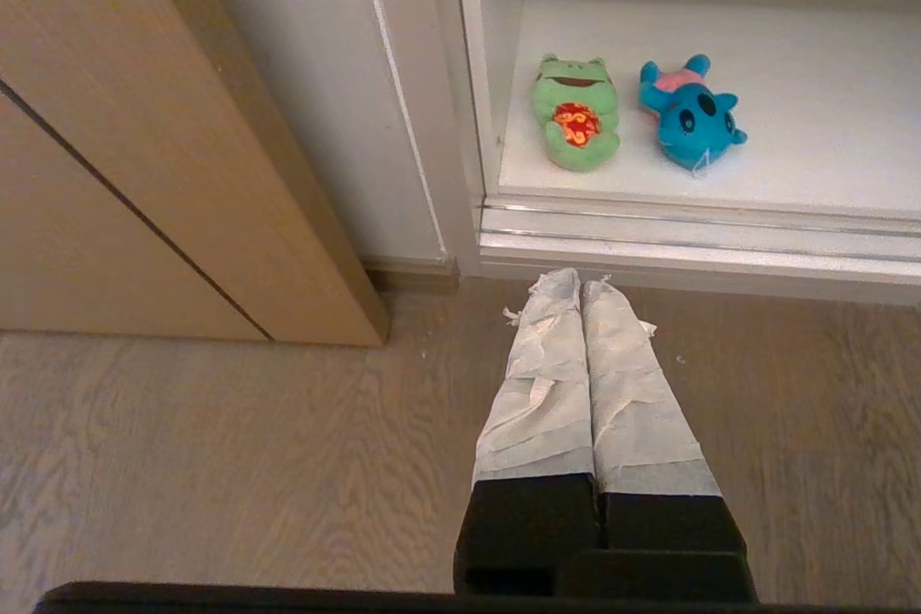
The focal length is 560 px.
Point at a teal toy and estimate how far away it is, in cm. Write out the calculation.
Location: (573, 88)
Edge pixels: (573, 61), (578, 170)
Size in pixels = √((578 − 573)² + (170 − 61)²) = 109 px
True size ≈ 15.9 cm
Distance from the camera = focal length × true size ÷ size in pixels = 560 × 15.9 ÷ 109 = 81.7 cm
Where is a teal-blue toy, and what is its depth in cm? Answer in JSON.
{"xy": [697, 130], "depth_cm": 73.3}
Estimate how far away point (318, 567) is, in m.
0.649
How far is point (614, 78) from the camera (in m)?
0.880
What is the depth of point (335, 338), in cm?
72.8
